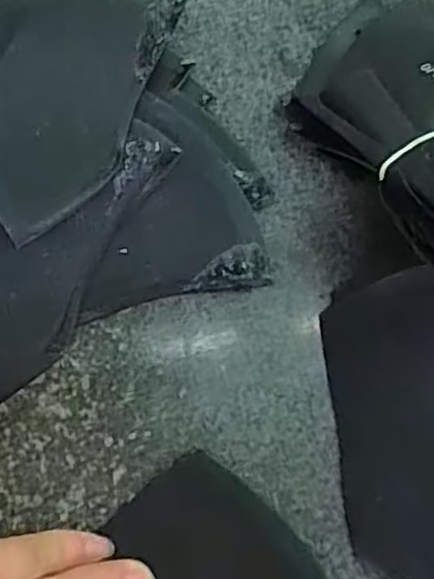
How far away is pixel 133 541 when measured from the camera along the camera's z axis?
269 mm

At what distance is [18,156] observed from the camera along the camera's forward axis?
0.25 meters

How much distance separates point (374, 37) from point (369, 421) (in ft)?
0.54

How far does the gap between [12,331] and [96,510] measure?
0.08 metres

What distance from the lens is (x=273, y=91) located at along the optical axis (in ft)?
0.98

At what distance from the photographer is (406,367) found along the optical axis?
278 millimetres

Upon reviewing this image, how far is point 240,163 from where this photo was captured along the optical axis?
0.927ft

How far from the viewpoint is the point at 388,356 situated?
28.1cm

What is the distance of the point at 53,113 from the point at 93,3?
6.2 cm

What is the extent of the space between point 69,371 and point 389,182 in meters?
0.15

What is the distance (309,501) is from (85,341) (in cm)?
10.8

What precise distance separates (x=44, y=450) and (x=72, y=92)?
146 mm

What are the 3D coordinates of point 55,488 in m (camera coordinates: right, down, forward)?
(-0.065, 0.077, 0.270)

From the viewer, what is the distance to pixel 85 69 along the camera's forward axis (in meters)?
0.26

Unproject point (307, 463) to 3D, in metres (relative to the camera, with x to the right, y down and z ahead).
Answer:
(0.034, 0.067, 0.286)

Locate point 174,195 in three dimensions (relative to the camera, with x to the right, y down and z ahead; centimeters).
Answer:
(-1.8, -3.9, 27.0)

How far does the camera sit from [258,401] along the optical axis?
286 mm

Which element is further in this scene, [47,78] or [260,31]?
[260,31]

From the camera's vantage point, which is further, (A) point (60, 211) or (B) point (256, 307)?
(B) point (256, 307)

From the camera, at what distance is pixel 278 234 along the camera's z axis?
0.966ft
